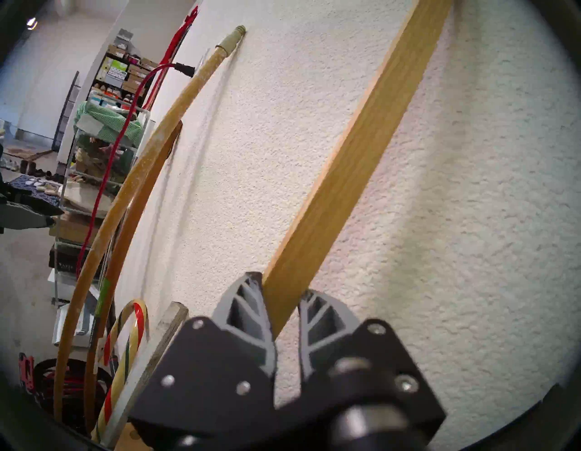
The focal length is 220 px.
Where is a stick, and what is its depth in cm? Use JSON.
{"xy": [355, 164], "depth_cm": 10.3}
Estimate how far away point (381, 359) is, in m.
0.061
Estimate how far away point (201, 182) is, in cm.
34.4
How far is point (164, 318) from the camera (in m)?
0.270
